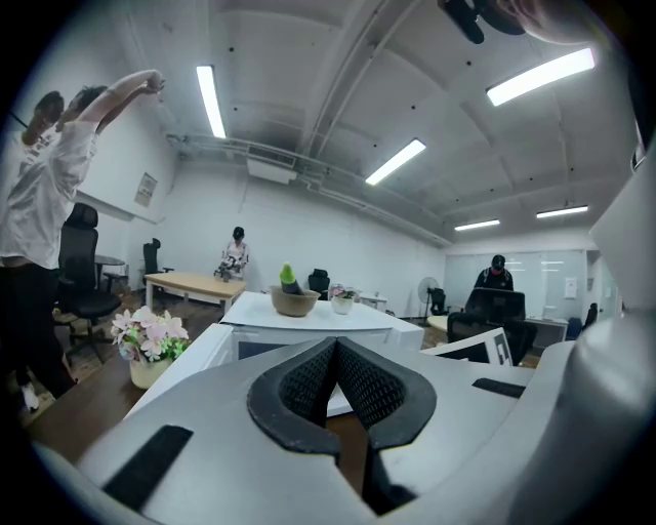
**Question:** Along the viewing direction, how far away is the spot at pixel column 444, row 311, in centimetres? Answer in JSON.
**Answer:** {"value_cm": 413.9}

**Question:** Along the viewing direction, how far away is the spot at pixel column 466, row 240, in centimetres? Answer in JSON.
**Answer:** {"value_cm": 434.8}

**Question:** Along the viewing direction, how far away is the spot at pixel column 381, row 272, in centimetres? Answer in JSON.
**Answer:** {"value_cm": 427.9}

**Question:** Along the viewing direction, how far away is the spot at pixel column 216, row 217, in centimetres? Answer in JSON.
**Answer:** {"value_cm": 294.4}

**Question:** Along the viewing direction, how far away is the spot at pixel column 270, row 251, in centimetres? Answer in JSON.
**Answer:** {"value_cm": 335.7}

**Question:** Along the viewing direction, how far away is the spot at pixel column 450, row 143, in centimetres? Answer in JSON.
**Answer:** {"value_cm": 205.1}

